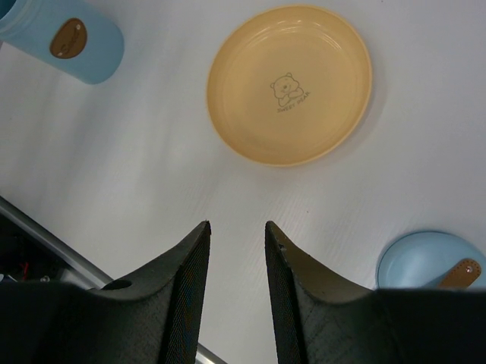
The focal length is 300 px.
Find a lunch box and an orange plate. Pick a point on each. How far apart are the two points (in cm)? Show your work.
Lunch box: at (72, 39), depth ≈ 38.0 cm
Orange plate: at (290, 83), depth ≈ 37.1 cm
Difference across the image ≈ 28.6 cm
Depth difference = 38.0 - 37.1 = 0.9 cm
Total distance = √(difference across the image² + depth difference²) = √(28.6² + 0.9²) = 28.6 cm
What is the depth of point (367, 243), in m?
0.334
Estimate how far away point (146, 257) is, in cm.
41.7
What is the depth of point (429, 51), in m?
0.331
